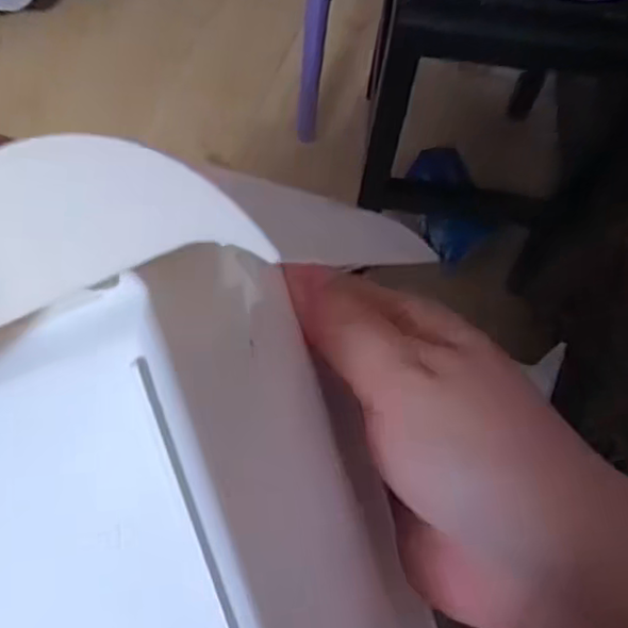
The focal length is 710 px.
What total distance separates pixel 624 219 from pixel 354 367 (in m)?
0.62

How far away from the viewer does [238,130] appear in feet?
3.66

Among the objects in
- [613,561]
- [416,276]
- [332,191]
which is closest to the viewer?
[613,561]

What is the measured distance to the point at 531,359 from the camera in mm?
901

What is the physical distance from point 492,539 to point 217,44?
118.1 centimetres

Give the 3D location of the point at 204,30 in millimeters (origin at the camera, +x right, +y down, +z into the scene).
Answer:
(-192, -497, 1229)

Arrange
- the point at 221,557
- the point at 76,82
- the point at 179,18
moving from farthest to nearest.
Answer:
the point at 179,18 > the point at 76,82 > the point at 221,557

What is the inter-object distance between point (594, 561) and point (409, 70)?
0.60 meters

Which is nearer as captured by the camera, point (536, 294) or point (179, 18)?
point (536, 294)

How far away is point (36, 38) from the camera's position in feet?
3.72

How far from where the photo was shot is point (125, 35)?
1.19 meters

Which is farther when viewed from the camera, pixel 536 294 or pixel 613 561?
pixel 536 294

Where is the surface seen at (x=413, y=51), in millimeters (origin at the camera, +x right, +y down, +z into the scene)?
(93, -248, 667)

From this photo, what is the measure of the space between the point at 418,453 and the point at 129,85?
1097 millimetres

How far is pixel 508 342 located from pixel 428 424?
0.80 meters

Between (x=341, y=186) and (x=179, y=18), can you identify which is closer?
(x=341, y=186)

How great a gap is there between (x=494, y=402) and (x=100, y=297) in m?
0.10

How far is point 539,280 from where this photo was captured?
90.0 centimetres

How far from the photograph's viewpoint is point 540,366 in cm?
88.4

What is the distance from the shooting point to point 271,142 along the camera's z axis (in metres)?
1.11

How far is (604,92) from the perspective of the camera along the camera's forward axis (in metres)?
0.81

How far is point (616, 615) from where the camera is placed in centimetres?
17.8

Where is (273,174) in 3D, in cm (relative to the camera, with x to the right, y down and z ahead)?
(-6.2, -21.1, 106.1)
